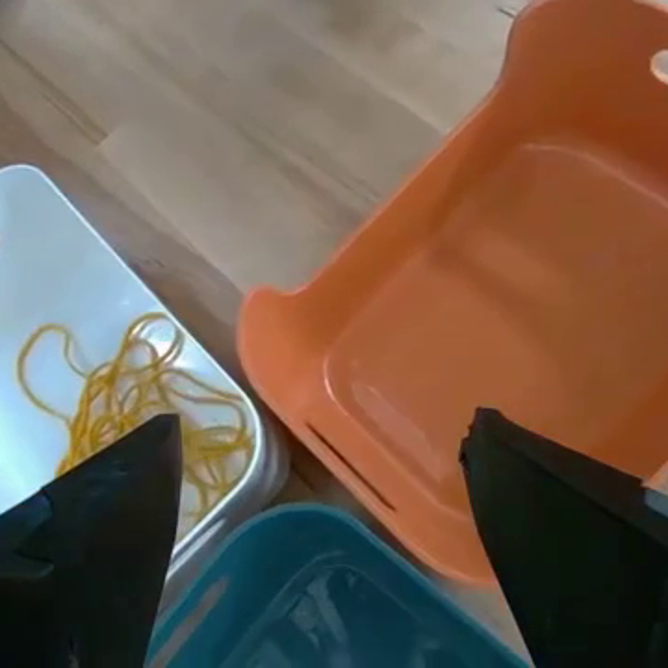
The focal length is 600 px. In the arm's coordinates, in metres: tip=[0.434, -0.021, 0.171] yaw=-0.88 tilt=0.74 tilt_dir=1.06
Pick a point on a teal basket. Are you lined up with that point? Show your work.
Teal basket: at (308, 596)
Where the gripper would land if lowered vertically: (420, 495)
Offset right in the image ≈ -0.051 m
Offset up in the image ≈ -0.043 m
Image right, in the arm's axes = (cos(yaw), sin(yaw)) = (cos(-0.88), sin(-0.88)) = (0.637, -0.771)
Image up, in the arm's axes = (-sin(yaw), cos(yaw)) = (0.771, 0.637)
Move = offset right × image right + offset up × image up = -0.051 × (0.637, -0.771) + (-0.043) × (0.771, 0.637) = (-0.066, 0.012) m
Goal = tip + move = (0.434, -0.021) + (-0.066, 0.012) = (0.368, -0.009) m
Distance to move = √((-0.066)² + 0.012²) = 0.067 m
Lined up (within 0.02 m)? 0.067 ≥ 0.02, so no
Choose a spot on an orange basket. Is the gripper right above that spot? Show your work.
Orange basket: at (605, 256)
Where the gripper would land if lowered vertically: (420, 495)
Offset right in the image ≈ 0.089 m
Offset up in the image ≈ 0.105 m
Image right, in the arm's axes = (cos(yaw), sin(yaw)) = (cos(-0.88), sin(-0.88)) = (0.637, -0.771)
Image up, in the arm's axes = (-sin(yaw), cos(yaw)) = (0.771, 0.637)
Move = offset right × image right + offset up × image up = 0.089 × (0.637, -0.771) + 0.105 × (0.771, 0.637) = (0.138, -0.002) m
Goal = tip + move = (0.434, -0.021) + (0.138, -0.002) = (0.572, -0.023) m
Distance to move = √(0.138² + (-0.002)²) = 0.138 m
Lined up (within 0.02 m)? 0.138 ≥ 0.02, so no
